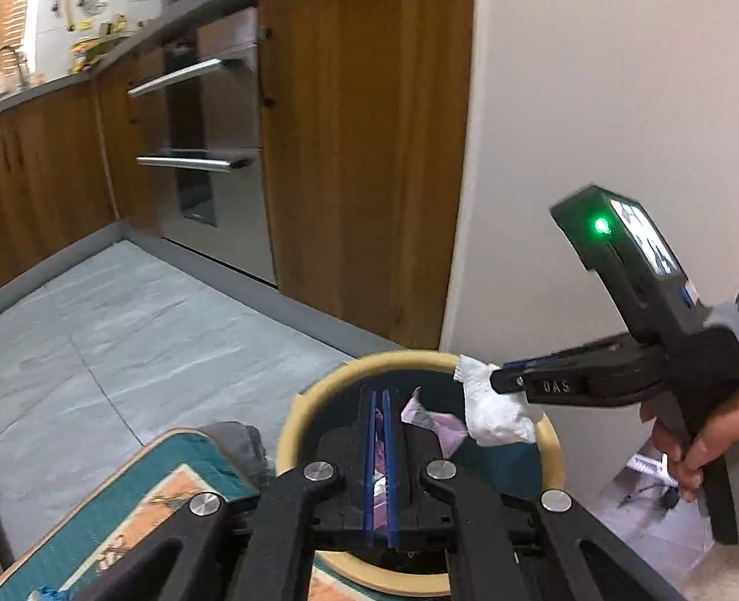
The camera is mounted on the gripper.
- whats closer to the camera the surface at (x=207, y=456) or the surface at (x=340, y=19)
- The surface at (x=207, y=456)
- How far are the surface at (x=206, y=181) and the surface at (x=154, y=480) from each other?
- 70.1 cm
- Compare the depth of the surface at (x=206, y=181) and the surface at (x=154, y=480). Which is farther?
- The surface at (x=206, y=181)
- how far away is the surface at (x=281, y=164) from the camera in this shot
- 61.6 cm
- Taking 40 cm as the threshold, is the surface at (x=226, y=135) beyond it from the camera? (Y/N)
- Y
- Find the distance between the surface at (x=233, y=522) and the camera.
- 6.3 cm
